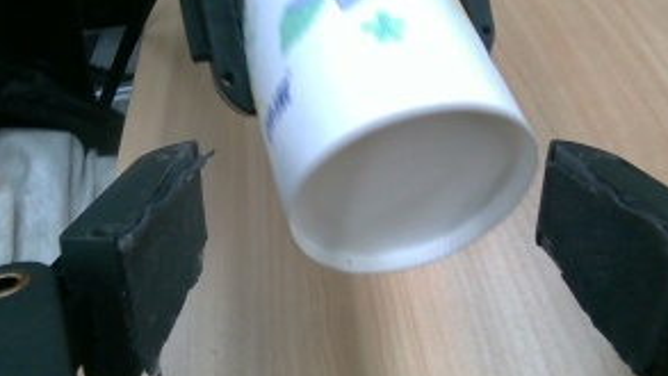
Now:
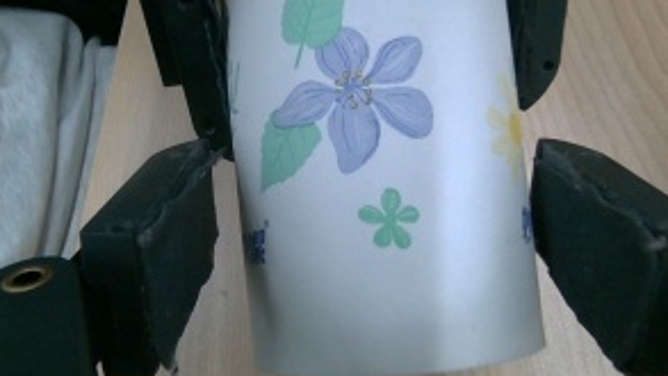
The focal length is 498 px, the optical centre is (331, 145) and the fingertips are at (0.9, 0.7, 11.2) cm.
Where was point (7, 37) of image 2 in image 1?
[27, 153]
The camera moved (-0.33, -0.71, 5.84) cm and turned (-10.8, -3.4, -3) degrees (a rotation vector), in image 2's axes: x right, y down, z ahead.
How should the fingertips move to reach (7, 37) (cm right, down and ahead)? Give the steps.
In image 1: (27, 153)
Lens distortion: small
With the camera's turn undone = (27, 153) rotated by (10.8, 3.4, 3) degrees = (64, 45)
Shift in x = 64 − 7 = 57 px
Pixels from centre = 64 − 331 = -267 px
Depth = (focal length × move right − pixels from centre × move ahead) ÷ shift = (498 × (-0.33) − (-267) × 5.84) ÷ 57 = (-164.34 − (-1559.28)) ÷ 57 = 1394.94 ÷ 57 = 24.5 cm
Right of the camera ≈ -16.1 cm
Down from the camera ≈ -5.4 cm
From the fingertips = (right, down, depth) − fingertips = (-16.1, -5.4, 24.5) − (0.9, 0.7, 11.2) = (-17.0, -6.1, 13.3) cm
Would the fingertips close on that exact spot? no
